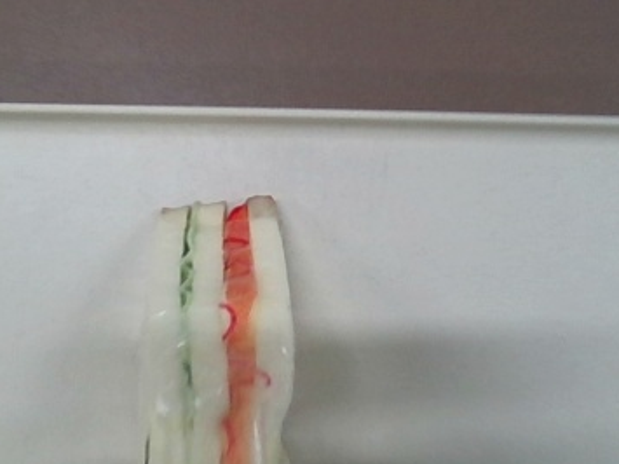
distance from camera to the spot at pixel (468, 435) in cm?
29.4
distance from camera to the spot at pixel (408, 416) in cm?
29.0
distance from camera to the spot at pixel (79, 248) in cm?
27.3
